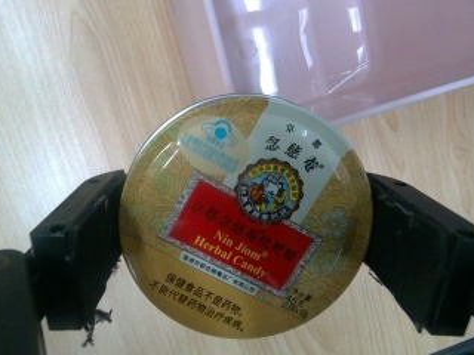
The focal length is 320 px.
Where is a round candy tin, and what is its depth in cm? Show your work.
Location: (246, 210)
Edges: (120, 216), (371, 216)
Size in the image = 371 - 120 = 251 px
True size ≈ 6.5 cm
Depth = focal length * true size / size in the image = 320 * 6.5 / 251 = 8.3 cm
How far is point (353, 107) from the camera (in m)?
0.262
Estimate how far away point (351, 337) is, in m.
0.297
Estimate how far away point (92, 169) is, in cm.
24.0
